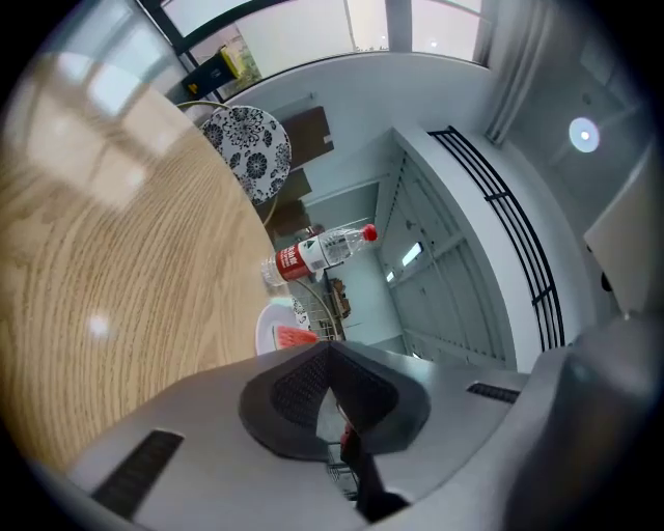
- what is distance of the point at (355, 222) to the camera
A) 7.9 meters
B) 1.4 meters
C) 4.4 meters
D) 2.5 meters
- C) 4.4 meters
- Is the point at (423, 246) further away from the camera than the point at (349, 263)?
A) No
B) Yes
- A) No
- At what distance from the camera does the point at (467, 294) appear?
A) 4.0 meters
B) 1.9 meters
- B) 1.9 meters
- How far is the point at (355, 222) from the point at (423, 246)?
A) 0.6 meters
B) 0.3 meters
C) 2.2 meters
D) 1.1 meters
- C) 2.2 meters
